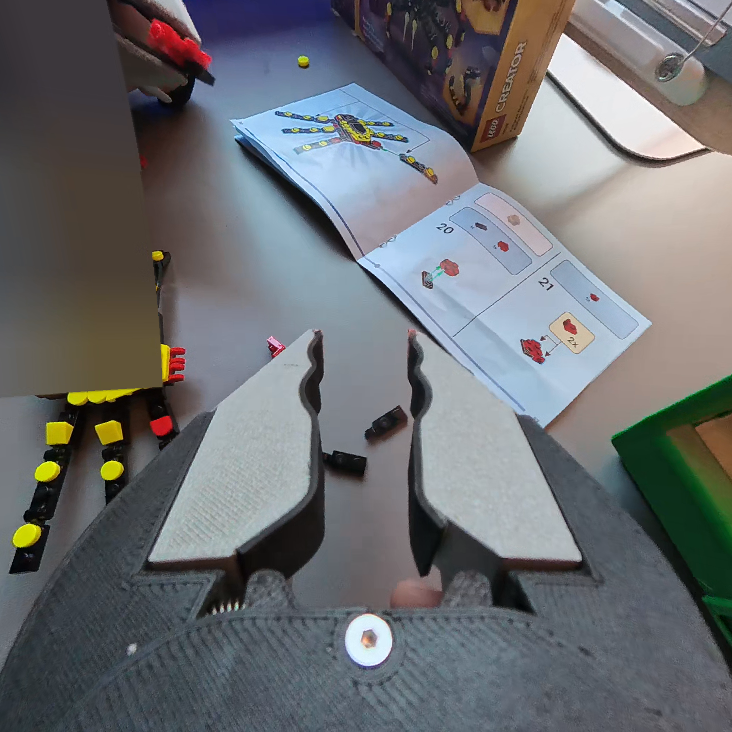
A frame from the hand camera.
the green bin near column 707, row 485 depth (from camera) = 13 cm.
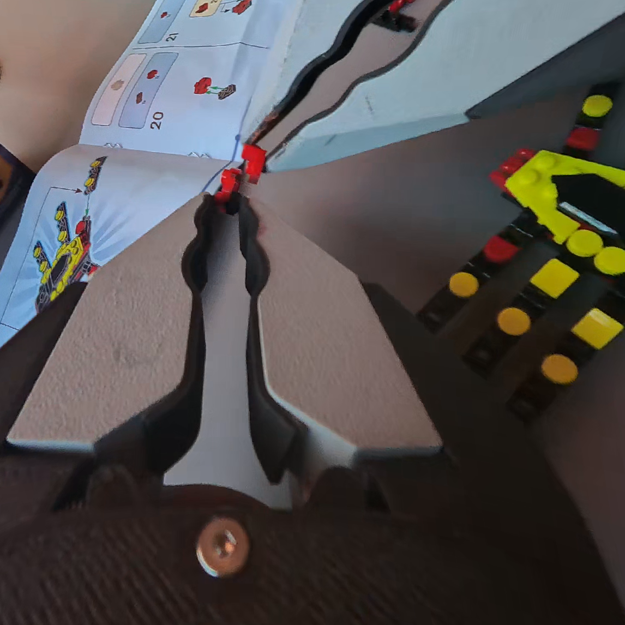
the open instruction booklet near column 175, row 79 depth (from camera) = 21 cm.
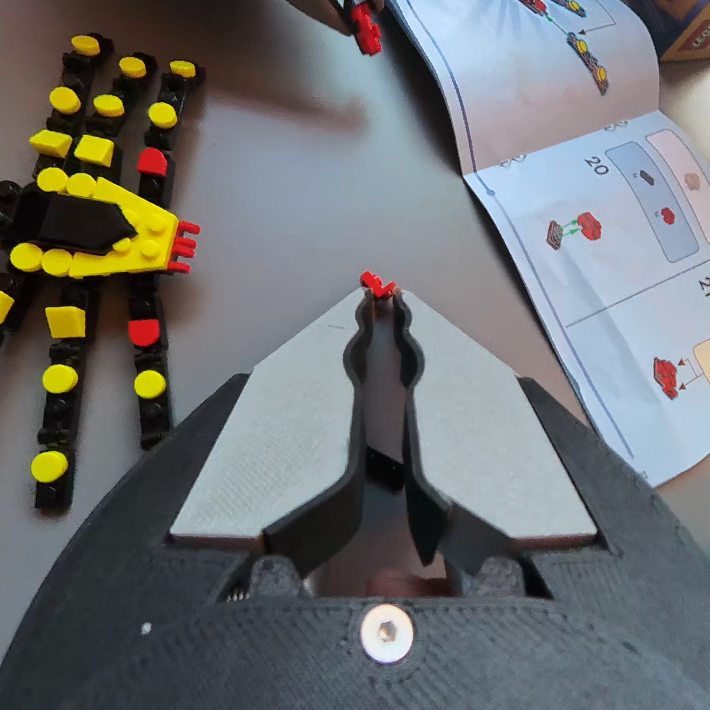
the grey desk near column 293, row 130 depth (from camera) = 17 cm.
